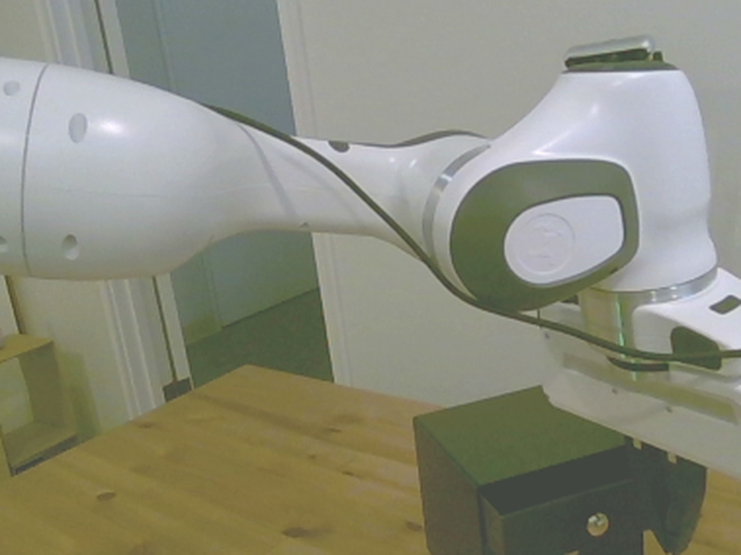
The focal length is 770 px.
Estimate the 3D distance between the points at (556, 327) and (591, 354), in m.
0.033
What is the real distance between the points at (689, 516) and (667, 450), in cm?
5.7
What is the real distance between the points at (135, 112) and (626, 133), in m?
0.261
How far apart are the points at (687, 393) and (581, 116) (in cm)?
18.9
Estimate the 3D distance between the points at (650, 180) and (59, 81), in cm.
31.4
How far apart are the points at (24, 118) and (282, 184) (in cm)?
17.5
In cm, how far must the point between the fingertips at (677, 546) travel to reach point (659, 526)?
2.4
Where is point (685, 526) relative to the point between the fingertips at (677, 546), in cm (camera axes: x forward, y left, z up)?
-2.3, 0.4, 2.2
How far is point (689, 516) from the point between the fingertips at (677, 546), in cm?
3.8
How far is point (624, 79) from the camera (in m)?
0.424
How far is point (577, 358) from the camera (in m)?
0.559
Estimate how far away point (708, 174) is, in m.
0.451
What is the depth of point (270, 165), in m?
0.479
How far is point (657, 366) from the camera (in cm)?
48.4
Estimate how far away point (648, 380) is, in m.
0.507
